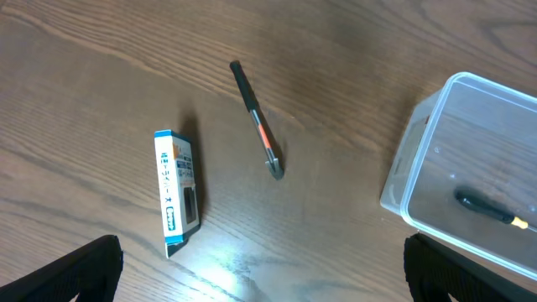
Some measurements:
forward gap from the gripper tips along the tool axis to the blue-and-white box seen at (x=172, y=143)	22.4 cm
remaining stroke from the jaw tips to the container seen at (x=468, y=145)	29.2 cm
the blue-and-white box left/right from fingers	11.6 cm to the left
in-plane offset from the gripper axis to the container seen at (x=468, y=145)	29.3 cm to the right, then 9.5 cm down
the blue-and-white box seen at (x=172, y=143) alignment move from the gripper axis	11.6 cm to the left, then 6.2 cm down
